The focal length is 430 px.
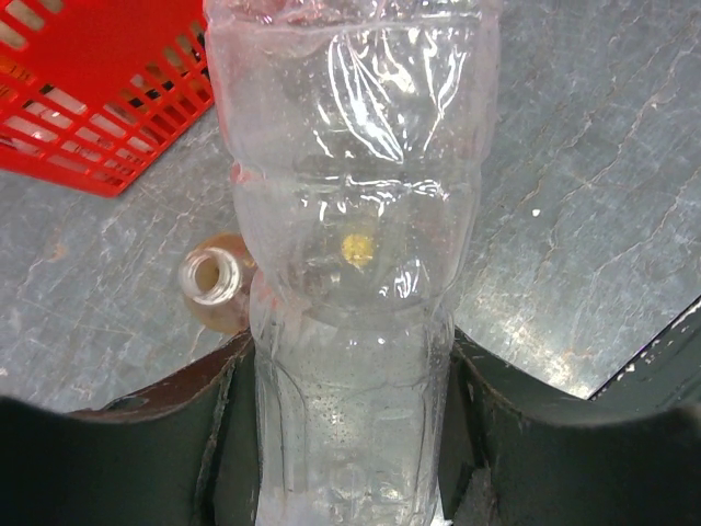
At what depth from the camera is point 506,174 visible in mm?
408

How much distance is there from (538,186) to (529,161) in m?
0.026

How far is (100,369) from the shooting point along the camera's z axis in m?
0.408

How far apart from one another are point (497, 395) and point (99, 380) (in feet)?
1.429

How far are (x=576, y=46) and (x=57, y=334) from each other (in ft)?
1.927

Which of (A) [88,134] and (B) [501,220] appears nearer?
(A) [88,134]

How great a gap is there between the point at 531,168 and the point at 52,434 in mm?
428

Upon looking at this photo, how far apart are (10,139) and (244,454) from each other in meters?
0.314

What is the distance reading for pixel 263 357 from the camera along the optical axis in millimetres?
121

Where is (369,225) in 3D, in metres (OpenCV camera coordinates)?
(0.003, -0.010, 0.116)

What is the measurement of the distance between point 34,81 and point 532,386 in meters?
0.335

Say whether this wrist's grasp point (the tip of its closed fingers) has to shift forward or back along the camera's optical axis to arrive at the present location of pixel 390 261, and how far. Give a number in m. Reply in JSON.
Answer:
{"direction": "back", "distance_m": 0.034}

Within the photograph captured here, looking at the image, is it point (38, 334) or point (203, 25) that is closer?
point (203, 25)

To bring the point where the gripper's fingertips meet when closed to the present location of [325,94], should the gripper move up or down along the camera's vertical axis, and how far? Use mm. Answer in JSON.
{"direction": "up", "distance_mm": 61}

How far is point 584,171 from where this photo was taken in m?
0.403

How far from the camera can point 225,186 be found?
428 mm

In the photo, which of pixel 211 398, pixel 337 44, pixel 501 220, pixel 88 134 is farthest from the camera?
pixel 501 220

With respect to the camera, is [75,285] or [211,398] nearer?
[211,398]

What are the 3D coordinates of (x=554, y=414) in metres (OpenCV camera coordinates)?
(0.029, 0.022, 0.062)

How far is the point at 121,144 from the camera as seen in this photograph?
371mm

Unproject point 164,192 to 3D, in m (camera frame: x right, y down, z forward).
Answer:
(-0.194, -0.073, 0.432)

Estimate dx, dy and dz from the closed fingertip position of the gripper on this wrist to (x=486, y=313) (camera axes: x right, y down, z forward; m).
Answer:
(0.120, 0.025, 0.240)

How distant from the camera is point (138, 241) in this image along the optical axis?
0.425m

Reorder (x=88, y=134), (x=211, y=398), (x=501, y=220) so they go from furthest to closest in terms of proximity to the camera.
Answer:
(x=501, y=220) > (x=88, y=134) > (x=211, y=398)

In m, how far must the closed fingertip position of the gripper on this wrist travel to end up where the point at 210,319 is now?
0.134

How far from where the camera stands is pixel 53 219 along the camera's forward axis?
436mm

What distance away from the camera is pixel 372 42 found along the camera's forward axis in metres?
0.102
